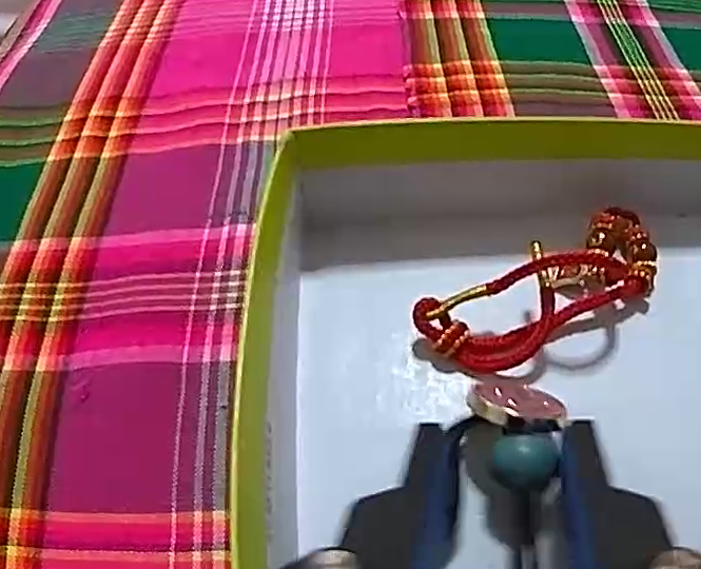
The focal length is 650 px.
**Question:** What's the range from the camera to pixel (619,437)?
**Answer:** around 13.1 centimetres

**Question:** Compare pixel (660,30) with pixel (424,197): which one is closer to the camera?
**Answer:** pixel (424,197)

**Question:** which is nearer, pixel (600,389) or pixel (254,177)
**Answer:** pixel (600,389)

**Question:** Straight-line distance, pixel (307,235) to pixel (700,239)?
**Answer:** around 10.7 centimetres

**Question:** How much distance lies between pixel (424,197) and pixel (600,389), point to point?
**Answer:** around 6.4 centimetres

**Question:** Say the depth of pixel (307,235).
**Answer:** around 16.6 centimetres

